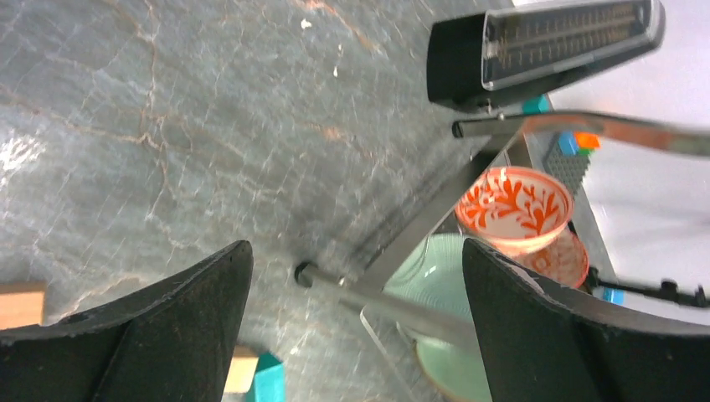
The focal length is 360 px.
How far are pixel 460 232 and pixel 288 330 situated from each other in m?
0.19

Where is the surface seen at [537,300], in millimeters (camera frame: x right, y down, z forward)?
(42, 24, 86)

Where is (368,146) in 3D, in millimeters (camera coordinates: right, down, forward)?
(8, -56, 365)

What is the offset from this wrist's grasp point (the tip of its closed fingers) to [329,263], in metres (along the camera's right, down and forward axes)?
(-0.028, 0.039, 0.193)

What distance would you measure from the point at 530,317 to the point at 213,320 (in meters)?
0.09

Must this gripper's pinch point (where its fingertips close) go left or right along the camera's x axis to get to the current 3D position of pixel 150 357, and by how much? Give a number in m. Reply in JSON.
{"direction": "left", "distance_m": 0.043}

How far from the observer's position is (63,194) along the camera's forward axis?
218mm

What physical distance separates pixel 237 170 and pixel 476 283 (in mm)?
214

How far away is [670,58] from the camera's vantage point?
0.49 metres

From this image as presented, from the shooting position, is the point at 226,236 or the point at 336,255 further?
the point at 336,255

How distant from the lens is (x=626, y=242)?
31.86 inches

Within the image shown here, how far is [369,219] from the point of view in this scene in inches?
14.59

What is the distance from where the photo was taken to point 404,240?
320mm

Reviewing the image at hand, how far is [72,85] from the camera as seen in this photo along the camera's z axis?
21.7 centimetres

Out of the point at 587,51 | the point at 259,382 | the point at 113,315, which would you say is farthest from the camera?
the point at 587,51

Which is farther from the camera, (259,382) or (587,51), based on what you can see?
(587,51)

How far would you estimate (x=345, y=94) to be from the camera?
343 millimetres

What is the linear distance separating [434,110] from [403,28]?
0.10 m

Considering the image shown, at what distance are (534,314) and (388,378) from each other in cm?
35.5

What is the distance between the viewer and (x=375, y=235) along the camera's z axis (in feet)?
1.24

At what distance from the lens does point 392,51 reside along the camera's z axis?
14.86 inches

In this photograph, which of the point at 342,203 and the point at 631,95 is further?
the point at 631,95

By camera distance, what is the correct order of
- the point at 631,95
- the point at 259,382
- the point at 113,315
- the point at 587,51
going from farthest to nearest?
the point at 631,95 → the point at 587,51 → the point at 259,382 → the point at 113,315

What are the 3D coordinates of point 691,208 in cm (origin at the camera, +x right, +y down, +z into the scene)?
(60.4, 1.3, 65.5)

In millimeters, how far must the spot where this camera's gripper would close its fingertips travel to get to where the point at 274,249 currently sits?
174

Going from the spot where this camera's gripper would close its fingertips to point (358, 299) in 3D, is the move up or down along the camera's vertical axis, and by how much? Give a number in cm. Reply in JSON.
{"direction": "down", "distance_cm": 5.3}

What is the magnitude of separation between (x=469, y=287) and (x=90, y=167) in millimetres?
235
